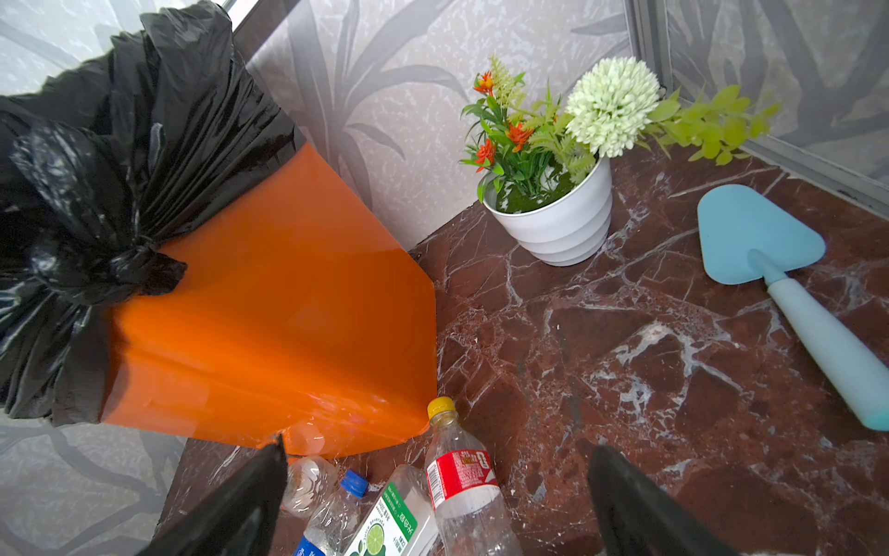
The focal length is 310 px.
Operator: So in this shot, is the blue trowel at (760, 230) right or left of the flower pot at (554, 225)?
a: right
b: left
Robot: a
Operator: Would a 34cm advance along the gripper axis move the fingertips beyond the level of the blue trowel at (760, 230)?
a: Yes
b: No
Robot: a
